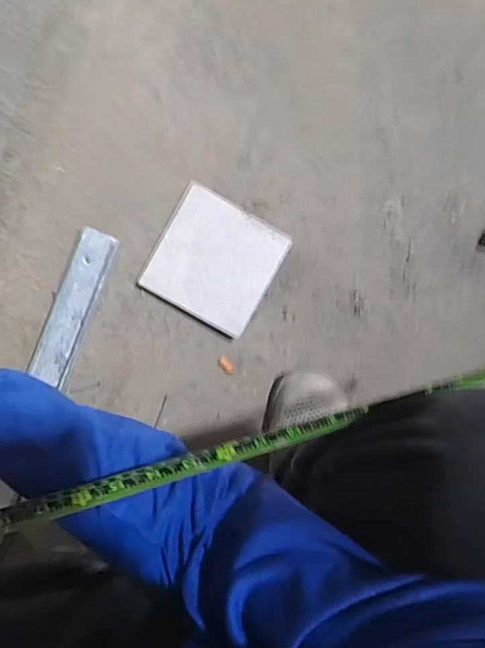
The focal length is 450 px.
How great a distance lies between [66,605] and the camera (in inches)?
17.42

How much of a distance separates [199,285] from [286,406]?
0.653ft

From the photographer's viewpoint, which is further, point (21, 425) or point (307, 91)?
point (307, 91)

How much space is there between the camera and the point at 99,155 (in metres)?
0.578

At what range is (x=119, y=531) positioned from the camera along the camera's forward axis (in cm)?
32.5

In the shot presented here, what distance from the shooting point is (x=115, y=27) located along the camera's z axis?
22.12 inches

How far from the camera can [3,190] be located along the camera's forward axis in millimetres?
563

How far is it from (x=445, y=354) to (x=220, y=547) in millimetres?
465

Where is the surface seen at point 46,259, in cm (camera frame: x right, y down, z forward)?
(-25.5, -8.3, 59.2)

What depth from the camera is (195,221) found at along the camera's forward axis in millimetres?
587

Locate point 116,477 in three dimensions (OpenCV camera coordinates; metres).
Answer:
(-0.086, 0.105, 0.304)

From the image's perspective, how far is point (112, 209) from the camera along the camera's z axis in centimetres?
58.9

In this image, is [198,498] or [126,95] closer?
[198,498]

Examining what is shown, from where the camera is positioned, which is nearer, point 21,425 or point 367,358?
point 21,425

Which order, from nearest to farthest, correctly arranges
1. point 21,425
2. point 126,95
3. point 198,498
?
point 21,425
point 198,498
point 126,95

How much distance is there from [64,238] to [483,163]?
1.955 feet

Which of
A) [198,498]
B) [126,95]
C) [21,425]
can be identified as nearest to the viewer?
[21,425]

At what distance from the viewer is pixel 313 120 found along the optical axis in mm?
603

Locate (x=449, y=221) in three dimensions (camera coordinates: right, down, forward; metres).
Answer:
(0.301, -0.148, 0.642)

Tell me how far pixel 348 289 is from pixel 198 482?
1.256ft

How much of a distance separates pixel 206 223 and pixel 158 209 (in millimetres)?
65

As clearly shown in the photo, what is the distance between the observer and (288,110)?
600 millimetres

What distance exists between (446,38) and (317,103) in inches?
8.02
